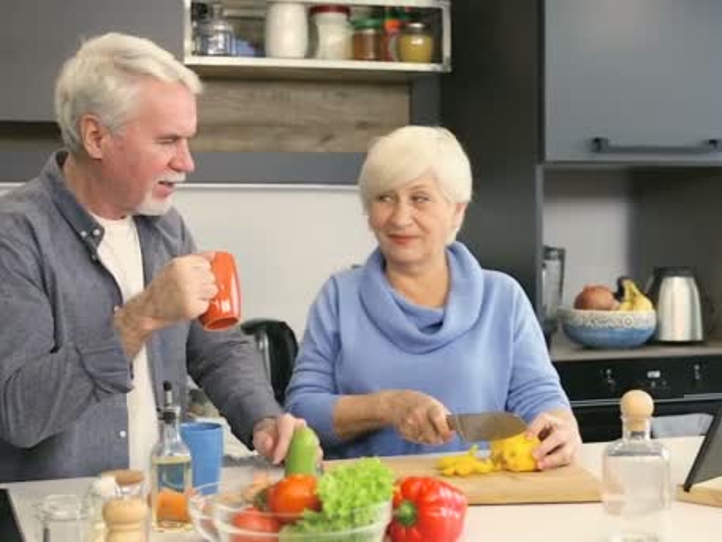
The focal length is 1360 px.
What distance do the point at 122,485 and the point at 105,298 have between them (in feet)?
2.22

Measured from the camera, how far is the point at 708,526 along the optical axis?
179 centimetres

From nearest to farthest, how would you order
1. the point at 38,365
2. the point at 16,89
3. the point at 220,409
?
the point at 38,365 < the point at 220,409 < the point at 16,89

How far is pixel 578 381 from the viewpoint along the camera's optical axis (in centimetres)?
343

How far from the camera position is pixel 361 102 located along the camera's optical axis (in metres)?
3.86

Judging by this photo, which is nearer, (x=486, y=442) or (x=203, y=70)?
(x=486, y=442)

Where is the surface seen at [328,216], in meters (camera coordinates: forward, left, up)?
(3.76, 0.09, 0.15)

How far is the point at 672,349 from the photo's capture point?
357cm

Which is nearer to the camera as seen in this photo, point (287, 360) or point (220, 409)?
point (220, 409)

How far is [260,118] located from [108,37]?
150 centimetres

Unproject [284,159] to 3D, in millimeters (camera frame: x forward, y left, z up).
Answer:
(3630, 205, 298)

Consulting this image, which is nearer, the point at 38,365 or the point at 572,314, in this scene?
the point at 38,365

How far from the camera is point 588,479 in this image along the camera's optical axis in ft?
6.52

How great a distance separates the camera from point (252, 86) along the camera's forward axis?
3.77m

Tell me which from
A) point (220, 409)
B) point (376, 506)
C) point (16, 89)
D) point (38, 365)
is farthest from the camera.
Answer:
point (16, 89)

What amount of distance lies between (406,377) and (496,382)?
0.56 feet

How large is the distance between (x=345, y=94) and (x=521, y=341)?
156 centimetres

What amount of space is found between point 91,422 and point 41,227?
1.07ft

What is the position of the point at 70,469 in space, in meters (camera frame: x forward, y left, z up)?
(2.20, 0.47, -0.32)

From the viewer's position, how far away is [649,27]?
11.3 ft

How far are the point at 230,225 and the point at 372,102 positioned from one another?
22.0 inches

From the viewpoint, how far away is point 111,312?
7.53ft

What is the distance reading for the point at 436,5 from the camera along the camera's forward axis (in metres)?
3.69
